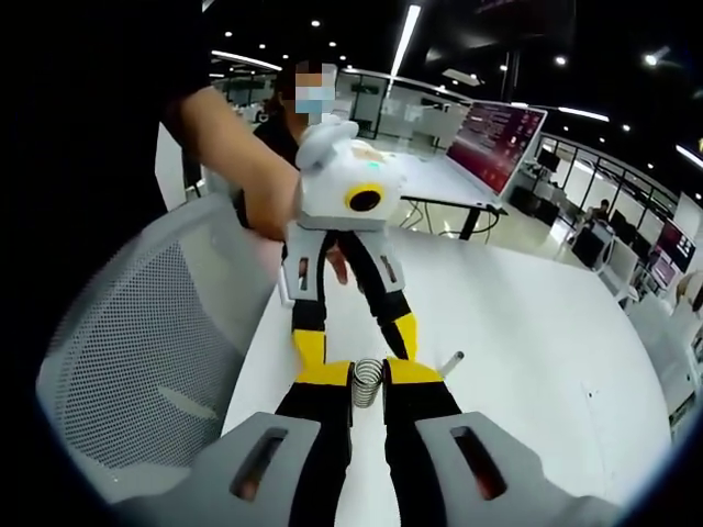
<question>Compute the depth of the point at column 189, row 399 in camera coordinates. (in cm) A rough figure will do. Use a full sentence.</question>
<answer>The point at column 189, row 399 has a depth from the camera of 17cm.</answer>
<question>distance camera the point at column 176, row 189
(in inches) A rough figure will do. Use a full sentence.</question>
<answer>In camera coordinates, the point at column 176, row 189 has a depth of 67in.</answer>
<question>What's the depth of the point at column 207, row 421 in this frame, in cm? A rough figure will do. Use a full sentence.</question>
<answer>The point at column 207, row 421 sits 17cm from the camera.</answer>
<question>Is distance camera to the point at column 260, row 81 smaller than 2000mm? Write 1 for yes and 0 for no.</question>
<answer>0</answer>
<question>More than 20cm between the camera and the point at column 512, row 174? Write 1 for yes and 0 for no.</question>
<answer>1</answer>
